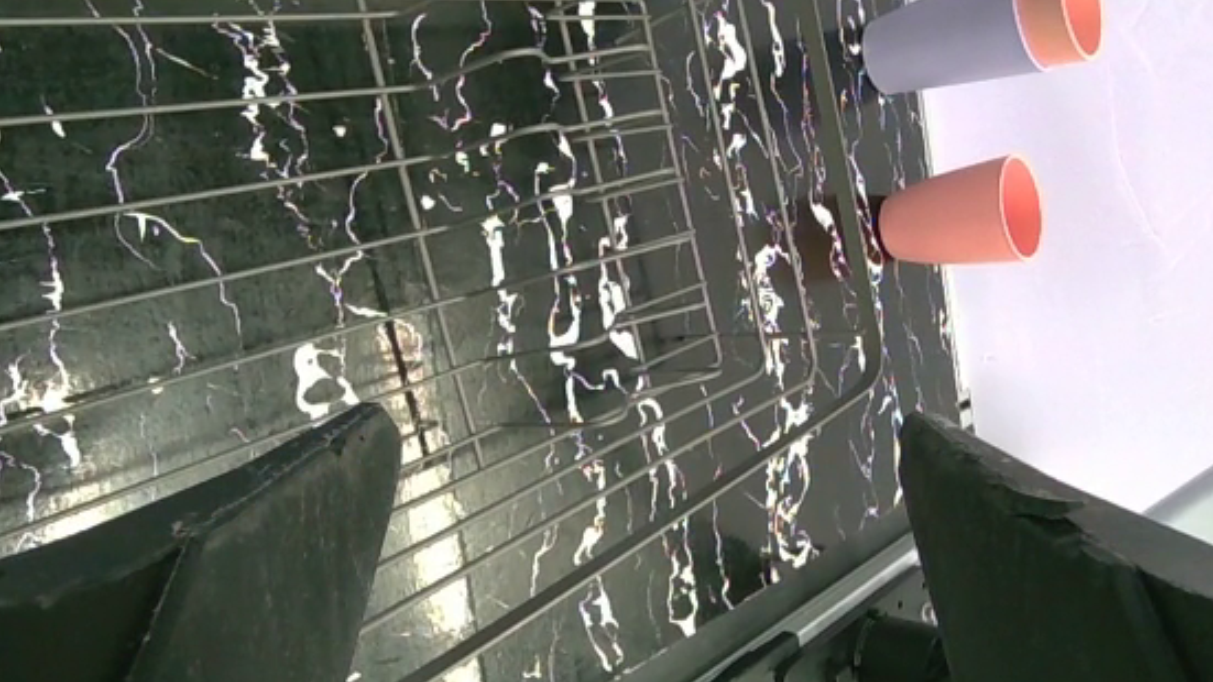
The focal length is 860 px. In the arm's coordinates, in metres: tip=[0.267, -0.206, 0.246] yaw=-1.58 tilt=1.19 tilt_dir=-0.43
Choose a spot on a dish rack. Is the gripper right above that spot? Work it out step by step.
Dish rack: at (399, 163)
Where the gripper would land: (187, 425)
Gap right in the image ~ 0.069 m
Gap up in the image ~ 0.113 m
Image right, in the arm's axes = (cos(yaw), sin(yaw)) = (cos(-1.58), sin(-1.58)) = (-0.009, -1.000)
Image up, in the arm's axes = (-sin(yaw), cos(yaw)) = (1.000, -0.009)
Move = gap right * image right + gap up * image up = 0.069 * (-0.009, -1.000) + 0.113 * (1.000, -0.009) = (0.112, -0.070) m
Target = tip + move = (0.267, -0.206) + (0.112, -0.070) = (0.379, -0.276) m
Distance to move = sqrt(0.112**2 + (-0.070)**2) = 0.132 m
Lined up (within 0.02 m)? 0.132 >= 0.02, so no
